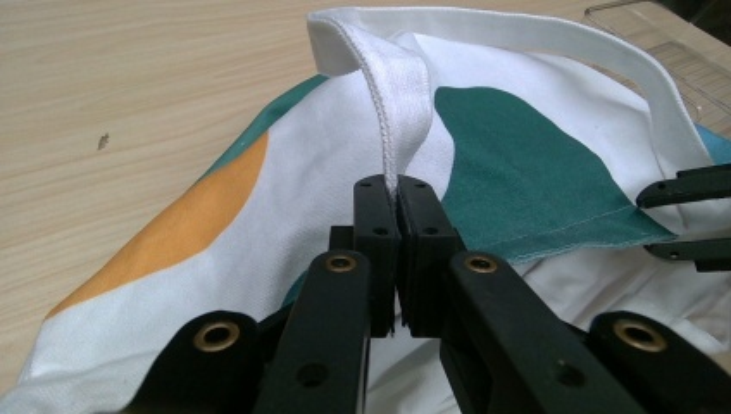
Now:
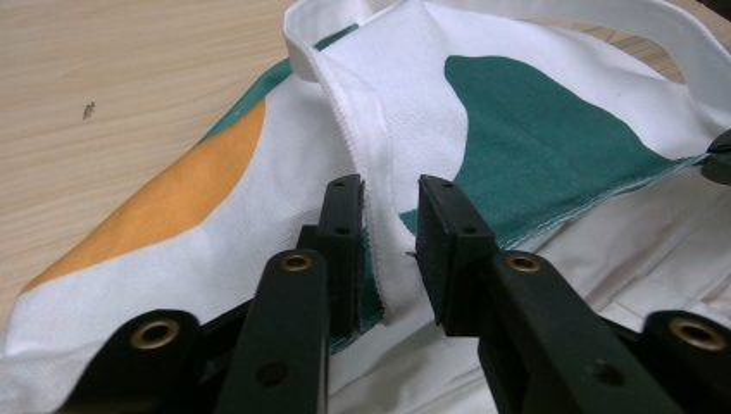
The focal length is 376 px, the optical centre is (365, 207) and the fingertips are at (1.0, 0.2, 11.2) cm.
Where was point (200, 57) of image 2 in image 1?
[208, 88]
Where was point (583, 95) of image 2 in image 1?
[563, 126]
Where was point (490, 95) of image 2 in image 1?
[476, 125]
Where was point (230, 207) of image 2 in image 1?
[233, 231]
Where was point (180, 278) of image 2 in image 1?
[187, 299]
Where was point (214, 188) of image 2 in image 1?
[220, 215]
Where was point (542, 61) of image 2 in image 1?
[526, 90]
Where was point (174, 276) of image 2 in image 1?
[182, 298]
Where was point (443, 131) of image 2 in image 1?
[431, 159]
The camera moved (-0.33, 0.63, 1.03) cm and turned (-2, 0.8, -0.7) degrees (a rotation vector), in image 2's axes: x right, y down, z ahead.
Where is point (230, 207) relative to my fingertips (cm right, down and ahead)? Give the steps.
Same point in image 1: (233, 231)
Lens distortion: small
Corrected for the turn = (233, 231) rotated by (2, -0.8, 0.7) degrees = (227, 216)
Shift in y = 216 - 207 = 9 px, too small to triangulate
Depth ~ 17.2 cm
Right of the camera = (x - centre x) * depth / focal length = (230 - 365) * 17.2 / 376 = -6.2 cm
Down from the camera = (y - centre y) * depth / focal length = (207 - 207) * 17.2 / 376 = 0.0 cm
Offset = (right, down, depth) - fingertips = (-6.2, 0.0, 17.2) - (1.0, 0.2, 11.2) = (-7.2, -0.2, 6.0) cm
Between the fingers? no
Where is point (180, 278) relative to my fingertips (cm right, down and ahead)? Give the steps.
Same point in image 1: (187, 299)
Lens distortion: small
Corrected for the turn = (187, 299) rotated by (2, -0.8, 0.7) degrees = (181, 284)
Shift in y = 284 - 278 = 6 px, too small to triangulate
Depth ~ 15.8 cm
Right of the camera = (x - centre x) * depth / focal length = (180 - 365) * 15.8 / 376 = -7.8 cm
Down from the camera = (y - centre y) * depth / focal length = (278 - 207) * 15.8 / 376 = 3.0 cm
Offset = (right, down, depth) - fingertips = (-7.8, 3.0, 15.8) - (1.0, 0.2, 11.2) = (-8.8, 2.8, 4.6) cm
Between the fingers? no
